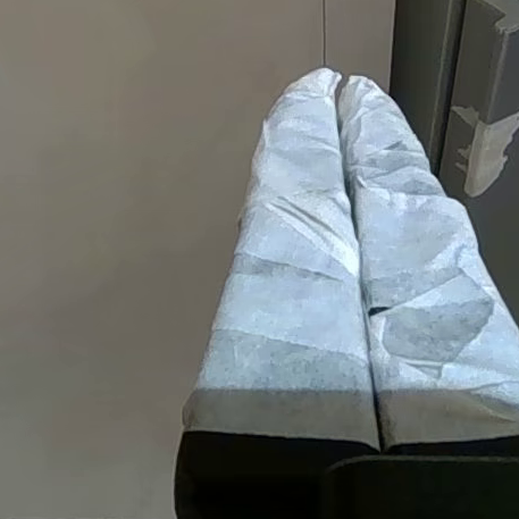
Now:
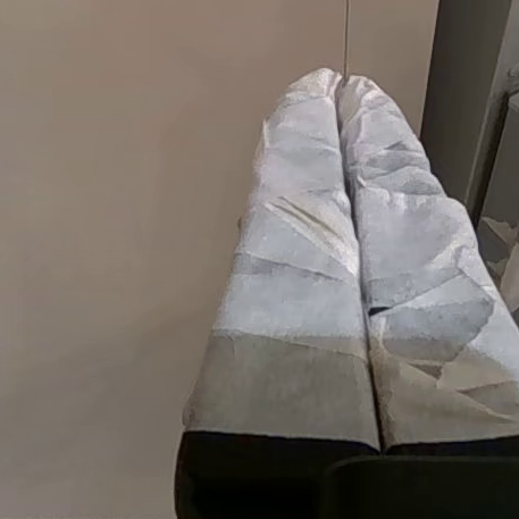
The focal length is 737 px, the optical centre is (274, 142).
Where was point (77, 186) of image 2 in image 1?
[104, 31]
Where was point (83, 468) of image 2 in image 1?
[106, 316]
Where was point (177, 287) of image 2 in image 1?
[185, 144]
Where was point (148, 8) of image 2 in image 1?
out of view
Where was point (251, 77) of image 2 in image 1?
out of view
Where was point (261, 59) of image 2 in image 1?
out of view
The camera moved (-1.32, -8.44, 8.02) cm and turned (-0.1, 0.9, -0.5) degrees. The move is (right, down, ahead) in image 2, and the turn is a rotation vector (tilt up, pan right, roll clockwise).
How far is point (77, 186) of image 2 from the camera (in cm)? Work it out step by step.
In image 1: (104, 31)
Lens distortion: small
Without the rotation = (104, 31) rotated by (0.1, -0.9, 0.5) degrees = (93, 28)
Disparity in y = 28 - 186 = -158 px
Pixels from centre = 28 - 142 = -114 px
Depth = (focal length * move down - pixels from centre * move ahead) / disparity = (737 * (-8.44) - (-114) * 8.02) / (-158) = (-6220.28 - (-914.28)) / (-158) = -5306 / (-158) = 33.6 cm
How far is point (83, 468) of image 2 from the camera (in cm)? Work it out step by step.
In image 1: (106, 316)
Lens distortion: small
Without the rotation = (106, 316) rotated by (0.1, -0.9, 0.5) degrees = (92, 314)
Disparity in y = 314 - 468 = -154 px
Pixels from centre = 314 - 142 = 172 px
Depth = (focal length * move down - pixels from centre * move ahead) / disparity = (737 * (-8.44) - 172 * 8.02) / (-154) = (-6220.28 - 1379.44) / (-154) = -7599.72 / (-154) = 49.3 cm
